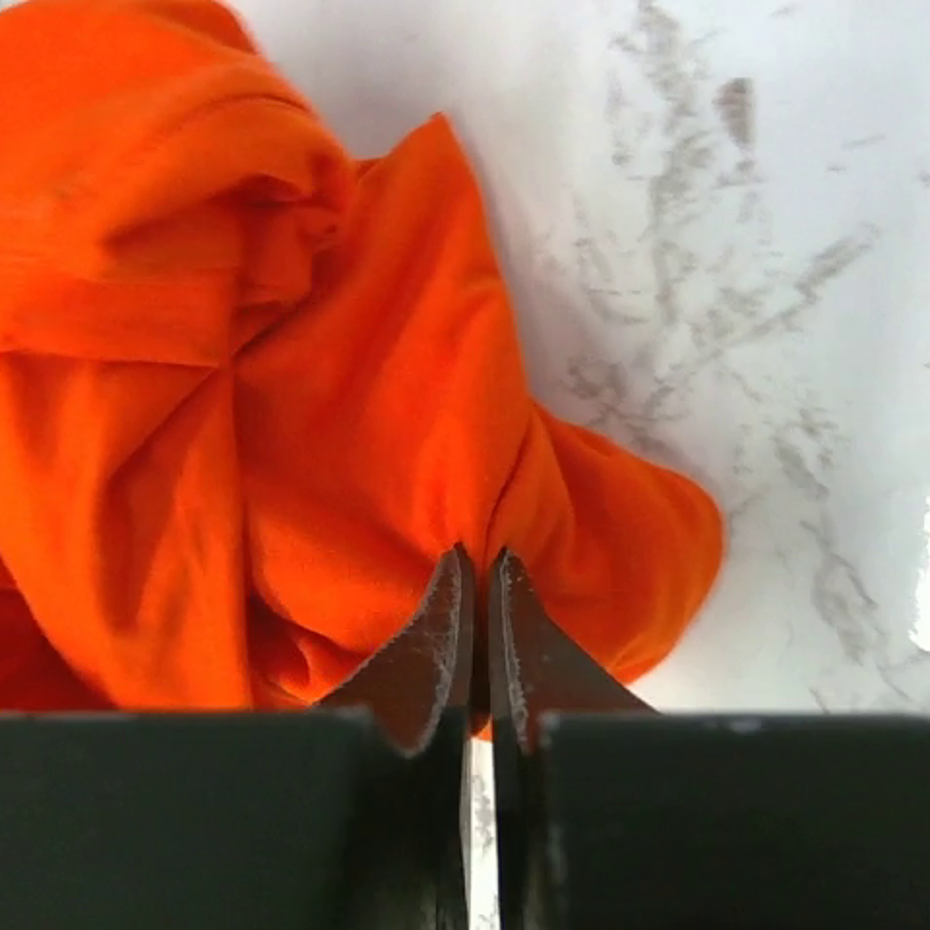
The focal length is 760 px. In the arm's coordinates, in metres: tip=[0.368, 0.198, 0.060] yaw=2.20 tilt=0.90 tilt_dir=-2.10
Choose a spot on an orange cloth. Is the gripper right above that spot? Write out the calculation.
Orange cloth: at (202, 392)
Spot straight below the gripper: (567, 538)
Error right in the image ≈ -0.064 m
Error up in the image ≈ 0.036 m
Image right, in the arm's axes = (cos(yaw), sin(yaw)) = (cos(2.20), sin(2.20)) = (-0.589, 0.808)
Image up, in the arm's axes = (-sin(yaw), cos(yaw)) = (-0.808, -0.589)
Move = error right × image right + error up × image up = -0.064 × (-0.589, 0.808) + 0.036 × (-0.808, -0.589) = (0.009, -0.073) m
Target = tip + move = (0.368, 0.198) + (0.009, -0.073) = (0.377, 0.125) m
Length of the move = √(0.009² + (-0.073)²) = 0.074 m
Lined up (within 0.02 m)? 0.074 ≥ 0.02, so no
